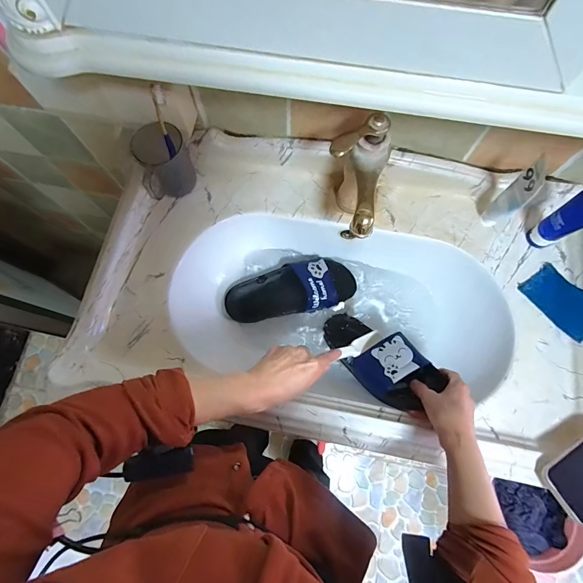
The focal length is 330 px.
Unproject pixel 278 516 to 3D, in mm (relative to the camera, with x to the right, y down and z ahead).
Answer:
(-14, 235, 348)

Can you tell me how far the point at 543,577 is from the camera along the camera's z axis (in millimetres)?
1164

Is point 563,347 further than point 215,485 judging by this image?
Yes

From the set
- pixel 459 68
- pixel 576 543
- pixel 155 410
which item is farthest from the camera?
pixel 576 543

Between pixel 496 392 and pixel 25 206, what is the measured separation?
1.506 m

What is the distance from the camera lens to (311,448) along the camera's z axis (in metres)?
1.112

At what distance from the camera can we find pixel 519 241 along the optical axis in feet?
1.878

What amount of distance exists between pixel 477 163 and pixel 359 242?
241 millimetres

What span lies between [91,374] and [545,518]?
4.707 ft

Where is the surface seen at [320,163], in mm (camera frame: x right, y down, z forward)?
(50, -226, 587)

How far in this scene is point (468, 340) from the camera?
59.2 centimetres

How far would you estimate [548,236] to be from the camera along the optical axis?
20.77 inches

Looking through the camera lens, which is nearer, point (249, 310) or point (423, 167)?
point (423, 167)

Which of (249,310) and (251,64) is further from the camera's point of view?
(249,310)

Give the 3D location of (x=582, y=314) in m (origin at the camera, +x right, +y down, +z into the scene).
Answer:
(0.447, 0.036, 0.514)

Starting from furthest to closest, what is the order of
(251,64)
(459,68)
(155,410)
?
(459,68) → (251,64) → (155,410)

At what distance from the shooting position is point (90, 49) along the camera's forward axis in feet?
1.164

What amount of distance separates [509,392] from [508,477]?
11.8cm

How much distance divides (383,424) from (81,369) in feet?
1.498

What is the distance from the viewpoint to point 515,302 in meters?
0.544

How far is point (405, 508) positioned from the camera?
3.735ft

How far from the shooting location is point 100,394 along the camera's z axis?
31.6 centimetres

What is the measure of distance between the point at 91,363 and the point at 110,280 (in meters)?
0.133
